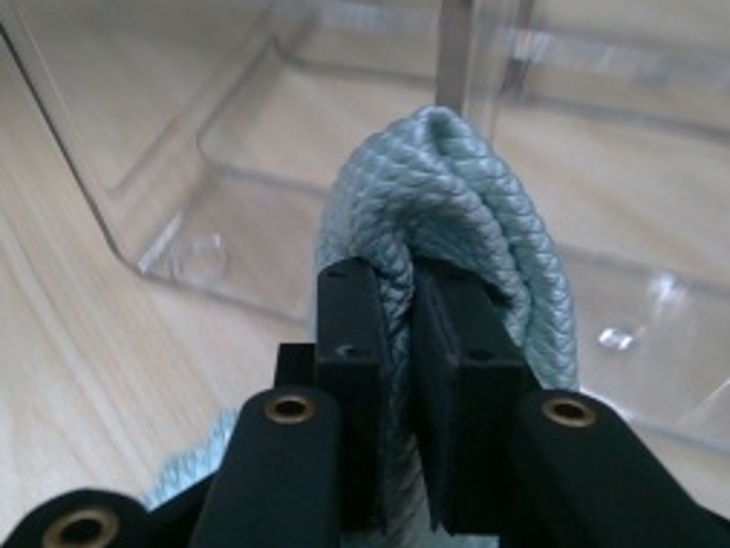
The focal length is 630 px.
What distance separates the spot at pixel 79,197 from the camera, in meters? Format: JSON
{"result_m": 0.176}
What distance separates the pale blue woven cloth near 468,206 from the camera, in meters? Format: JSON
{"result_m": 0.095}
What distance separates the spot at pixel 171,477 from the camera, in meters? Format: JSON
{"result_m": 0.103}
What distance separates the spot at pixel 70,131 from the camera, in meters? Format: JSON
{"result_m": 0.194}
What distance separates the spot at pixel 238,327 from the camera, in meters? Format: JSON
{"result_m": 0.149}
